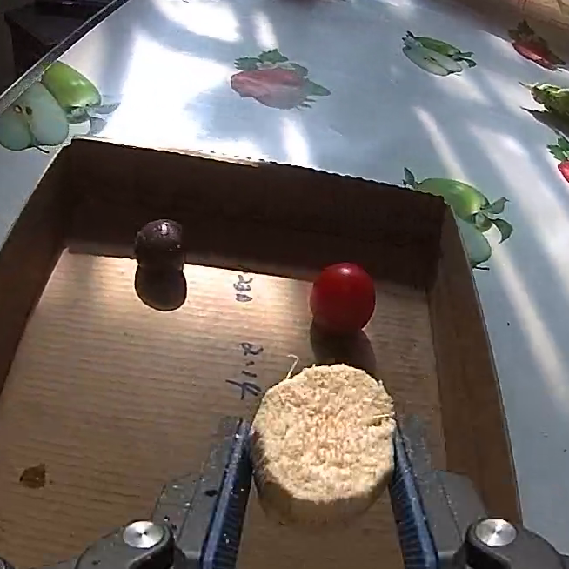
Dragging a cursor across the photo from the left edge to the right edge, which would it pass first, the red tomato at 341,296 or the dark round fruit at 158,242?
the dark round fruit

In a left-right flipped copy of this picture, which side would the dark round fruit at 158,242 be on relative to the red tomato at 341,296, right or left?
right

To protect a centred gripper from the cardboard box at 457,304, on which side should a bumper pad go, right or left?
right

